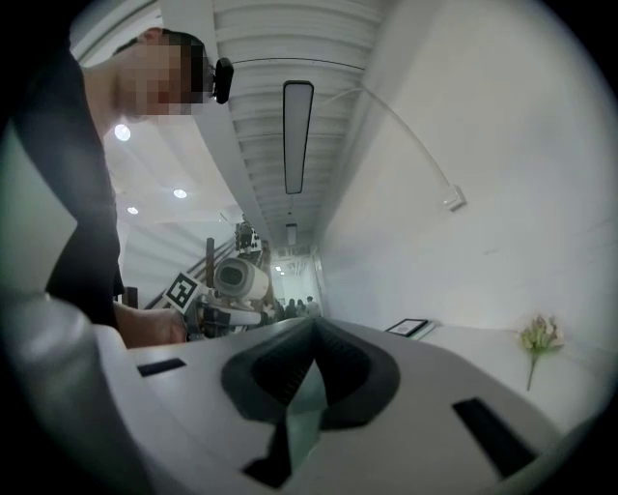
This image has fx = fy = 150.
Q1. What's the distance from my viewpoint to the spot at (209,145)? Tell me briefly.
A1. Somewhere near 0.99 m.

Q2. am i right that the spot at (218,242) is further from camera than the spot at (286,161)
True or false?
A2. true

Q3. Please tell me the depth of the spot at (260,231) as seen from the camera. Tell me briefly.
A3. Maybe 2.97 m.

Q4. Which has the larger depth value, the spot at (432,297) or the spot at (211,273)? Answer in a sentence.
A4. My answer is the spot at (211,273).

